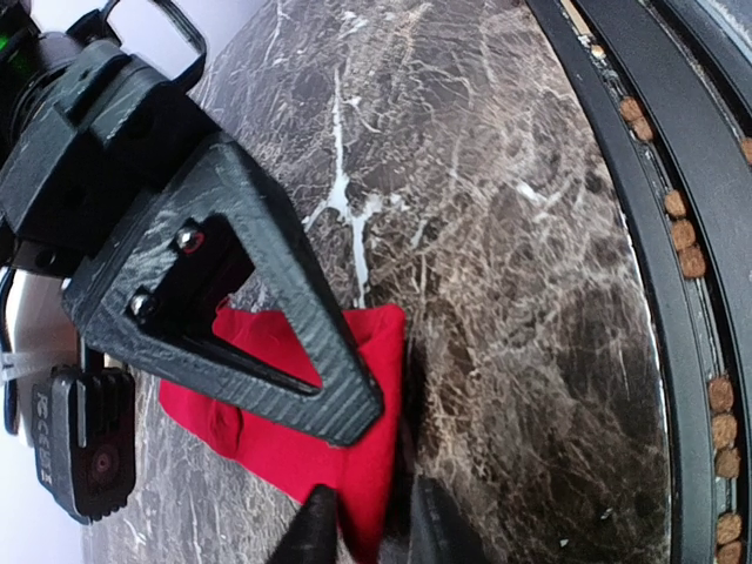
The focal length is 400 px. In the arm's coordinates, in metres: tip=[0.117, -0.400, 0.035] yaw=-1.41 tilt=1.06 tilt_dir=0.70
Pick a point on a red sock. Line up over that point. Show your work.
Red sock: pixel (294, 461)
Spot straight below the gripper: (382, 492)
Offset right in the image ≈ -0.061 m
Offset up in the image ≈ 0.008 m
Image right, in the arm's axes = (cos(yaw), sin(yaw)) = (cos(-1.41), sin(-1.41)) = (0.160, -0.987)
Image up, in the arm's axes = (-sin(yaw), cos(yaw)) = (0.987, 0.160)
Move = offset right * image right + offset up * image up = -0.061 * (0.160, -0.987) + 0.008 * (0.987, 0.160) = (-0.002, 0.061) m
Target = tip + move = (0.117, -0.400) + (-0.002, 0.061) = (0.115, -0.339) m
Length of the move = sqrt((-0.002)^2 + 0.061^2) = 0.061 m
Already lined up (within 0.02 m)? 0.061 >= 0.02, so no
